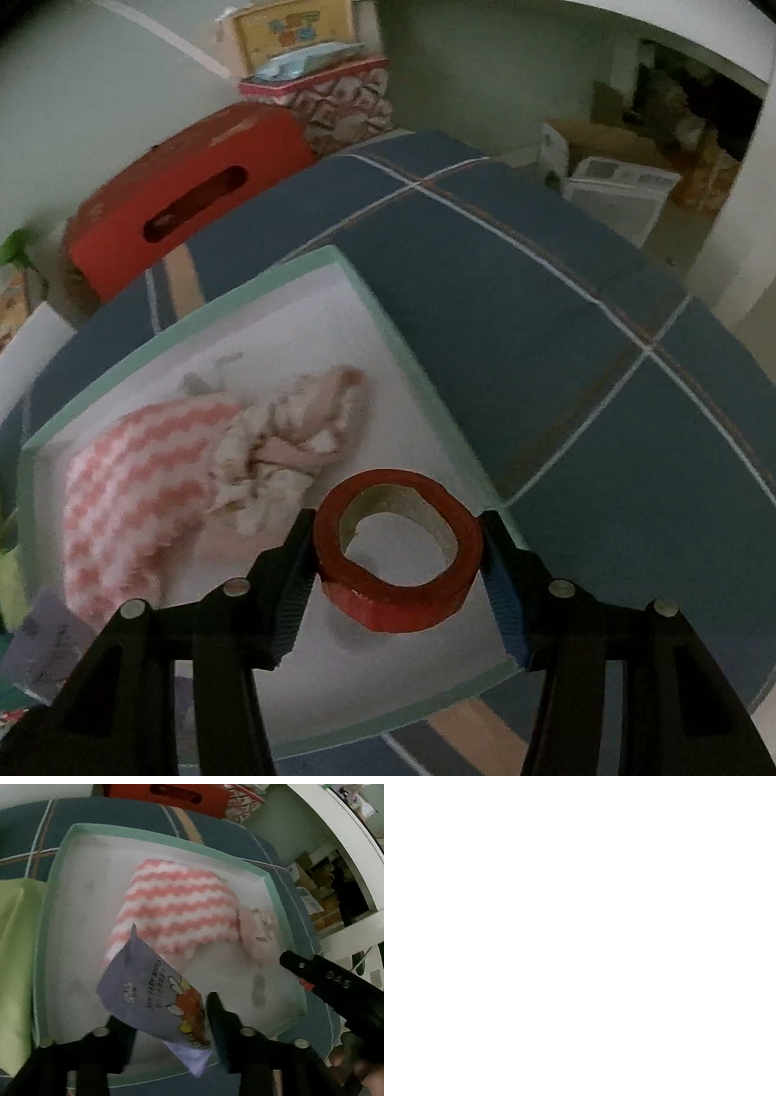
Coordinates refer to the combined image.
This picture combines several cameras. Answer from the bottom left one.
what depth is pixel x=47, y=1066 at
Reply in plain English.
1.7 inches or so.

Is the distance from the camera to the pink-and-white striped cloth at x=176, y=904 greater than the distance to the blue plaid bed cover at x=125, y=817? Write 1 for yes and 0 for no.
0

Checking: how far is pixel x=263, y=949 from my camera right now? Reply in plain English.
Maybe 7.5 inches.

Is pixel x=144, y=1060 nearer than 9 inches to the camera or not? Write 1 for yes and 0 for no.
1

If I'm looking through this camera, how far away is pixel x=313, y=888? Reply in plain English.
Pixel x=313, y=888 sits about 26.6 inches away.

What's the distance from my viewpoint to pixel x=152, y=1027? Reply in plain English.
2.9 inches.

